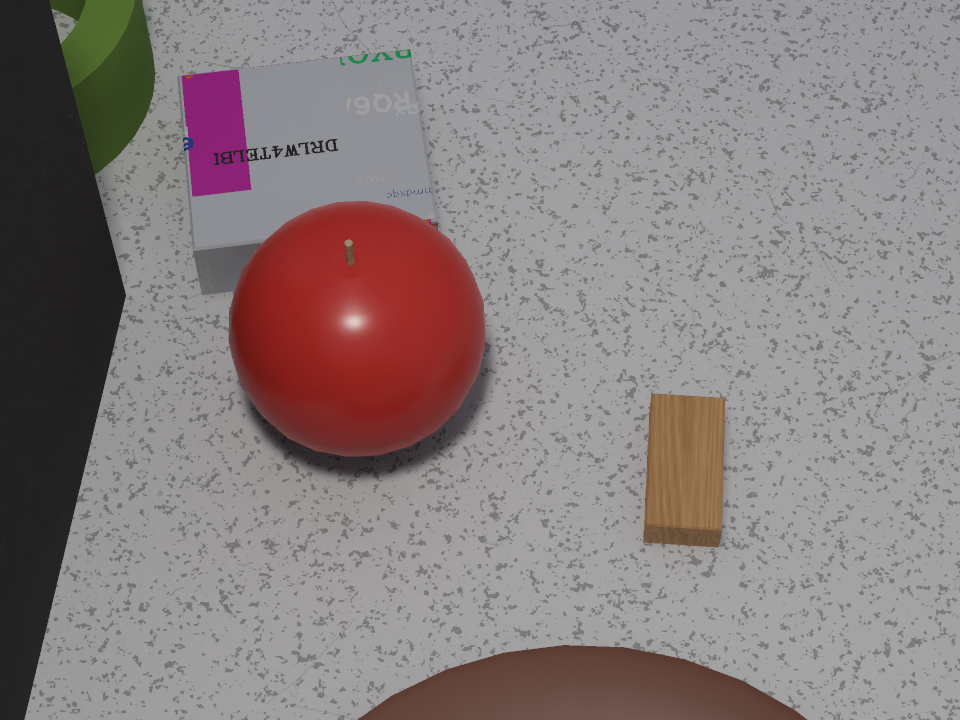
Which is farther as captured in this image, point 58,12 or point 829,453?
point 58,12

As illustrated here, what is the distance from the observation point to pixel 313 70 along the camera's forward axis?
2.538ft

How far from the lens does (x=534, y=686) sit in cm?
66.8

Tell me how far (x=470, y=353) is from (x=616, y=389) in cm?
6.8

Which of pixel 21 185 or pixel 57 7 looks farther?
pixel 57 7

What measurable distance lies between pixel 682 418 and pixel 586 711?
0.105 meters

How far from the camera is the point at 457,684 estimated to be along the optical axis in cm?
66.8

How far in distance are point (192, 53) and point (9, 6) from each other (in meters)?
0.221

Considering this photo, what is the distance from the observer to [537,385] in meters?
0.738

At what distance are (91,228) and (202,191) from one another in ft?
0.179

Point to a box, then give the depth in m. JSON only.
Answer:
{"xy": [296, 150], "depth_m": 0.756}

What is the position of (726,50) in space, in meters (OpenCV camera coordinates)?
(0.089, -0.111, 0.812)

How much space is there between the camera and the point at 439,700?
26.19 inches

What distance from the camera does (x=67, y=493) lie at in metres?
0.705

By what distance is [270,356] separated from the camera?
2.219 ft

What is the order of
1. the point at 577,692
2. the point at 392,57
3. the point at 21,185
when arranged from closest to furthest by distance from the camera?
the point at 21,185
the point at 577,692
the point at 392,57

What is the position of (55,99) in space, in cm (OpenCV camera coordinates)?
(-12.2, -7.5, 64.8)

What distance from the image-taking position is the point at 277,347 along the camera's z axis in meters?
0.674
